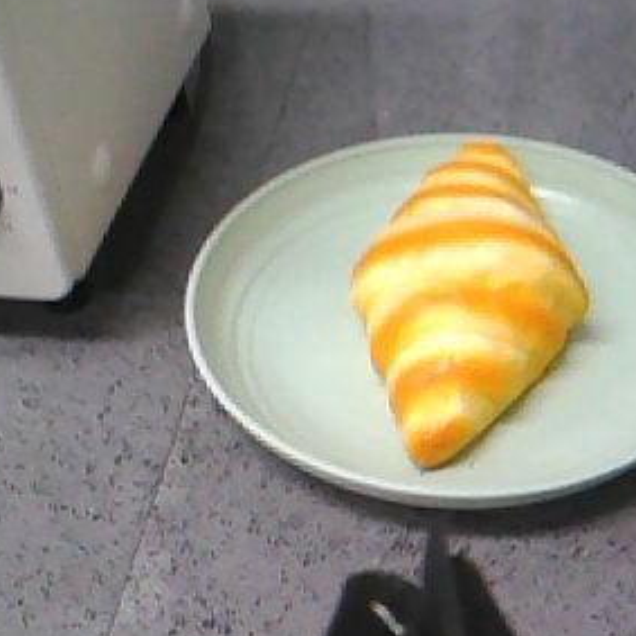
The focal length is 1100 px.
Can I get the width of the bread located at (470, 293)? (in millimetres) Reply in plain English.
For the bread located at (470, 293), the width is 75 millimetres.
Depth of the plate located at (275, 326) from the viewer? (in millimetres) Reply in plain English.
The range from the camera to the plate located at (275, 326) is 414 millimetres.
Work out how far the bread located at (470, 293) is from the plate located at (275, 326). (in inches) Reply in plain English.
From the bread located at (470, 293) to the plate located at (275, 326) it is 3.3 inches.
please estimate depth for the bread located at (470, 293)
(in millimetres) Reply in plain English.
The bread located at (470, 293) appears at a camera distance of 367 millimetres.
